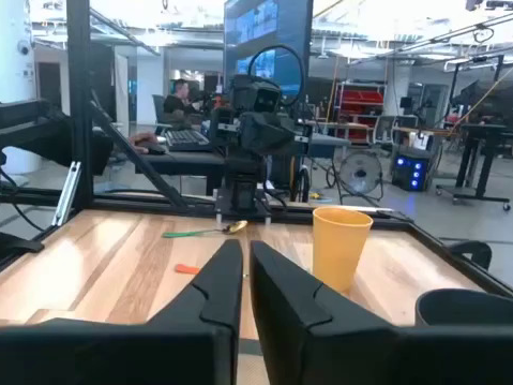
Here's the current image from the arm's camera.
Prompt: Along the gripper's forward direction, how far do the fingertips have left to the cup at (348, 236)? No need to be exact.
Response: 32 centimetres

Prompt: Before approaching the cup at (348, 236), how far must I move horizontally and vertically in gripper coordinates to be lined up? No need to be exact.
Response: Right by 17 centimetres, then down by 16 centimetres

